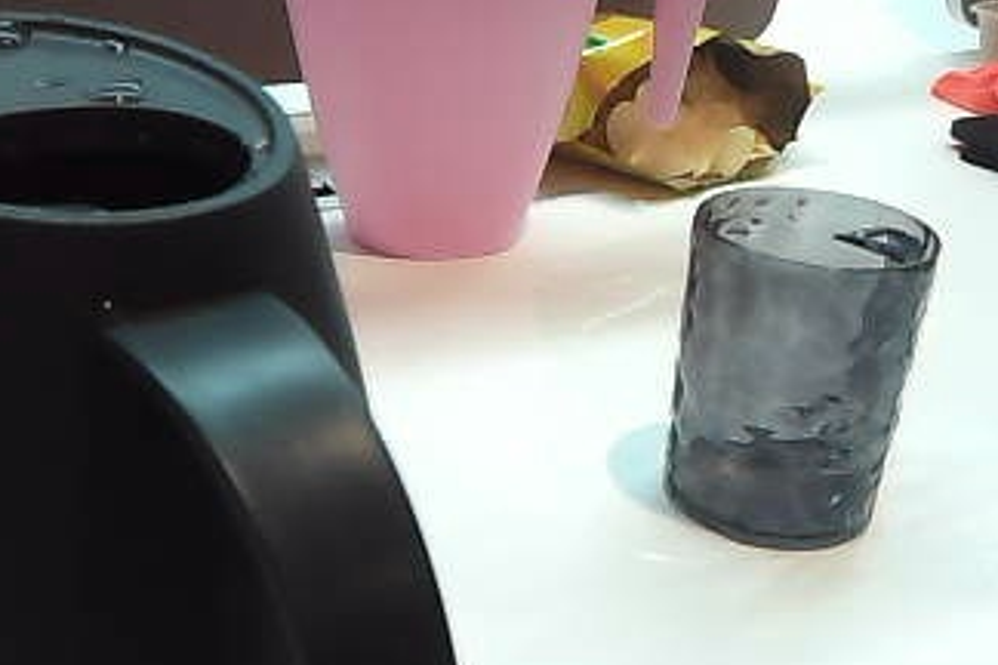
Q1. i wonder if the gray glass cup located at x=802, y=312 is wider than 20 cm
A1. nope

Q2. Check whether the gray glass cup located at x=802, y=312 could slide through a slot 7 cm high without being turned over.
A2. nope

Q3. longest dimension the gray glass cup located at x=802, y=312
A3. about 11.6 cm

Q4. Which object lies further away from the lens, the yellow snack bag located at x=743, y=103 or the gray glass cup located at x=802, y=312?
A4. the yellow snack bag

